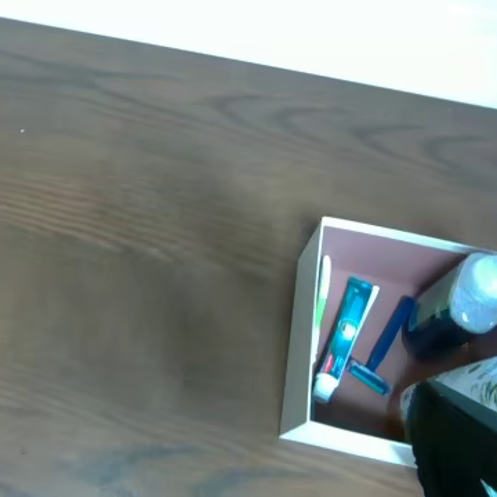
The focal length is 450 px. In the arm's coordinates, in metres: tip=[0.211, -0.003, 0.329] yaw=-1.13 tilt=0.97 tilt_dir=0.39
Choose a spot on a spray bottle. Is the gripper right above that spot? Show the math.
Spray bottle: at (464, 304)
Spot straight below the gripper: (154, 478)
Offset right in the image ~ 0.253 m
Offset up in the image ~ 0.127 m
Image right, in the arm's axes = (cos(yaw), sin(yaw)) = (cos(-1.13), sin(-1.13)) = (0.427, -0.904)
Image up, in the arm's axes = (-sin(yaw), cos(yaw)) = (0.904, 0.427)
Move = offset right * image right + offset up * image up = 0.253 * (0.427, -0.904) + 0.127 * (0.904, 0.427) = (0.223, -0.174) m
Target = tip + move = (0.211, -0.003) + (0.223, -0.174) = (0.434, -0.177) m
Length of the move = sqrt(0.223**2 + (-0.174)**2) = 0.283 m
Lined up (within 0.02 m)? 0.283 >= 0.02, so no
